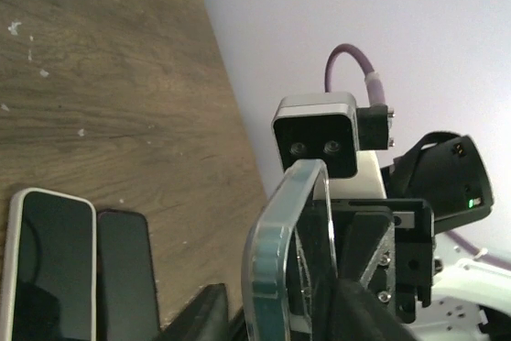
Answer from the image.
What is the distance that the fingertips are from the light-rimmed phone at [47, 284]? 28.0 cm
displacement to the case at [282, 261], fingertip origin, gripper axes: left by 0.0 cm / up by 1.7 cm / back by 0.4 cm
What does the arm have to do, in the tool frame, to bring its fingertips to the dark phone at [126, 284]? left by 15.9 cm / down by 18.6 cm / forward by 21.2 cm
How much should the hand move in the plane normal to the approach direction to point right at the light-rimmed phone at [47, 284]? left by 19.2 cm / down by 13.4 cm
